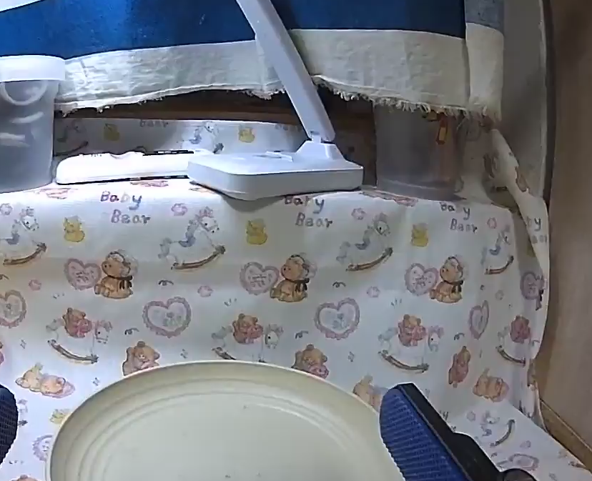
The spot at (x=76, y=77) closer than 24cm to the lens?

No.

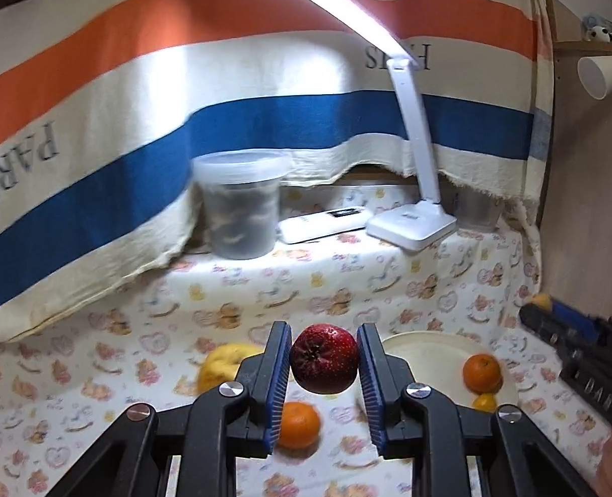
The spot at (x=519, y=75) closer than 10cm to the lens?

No.

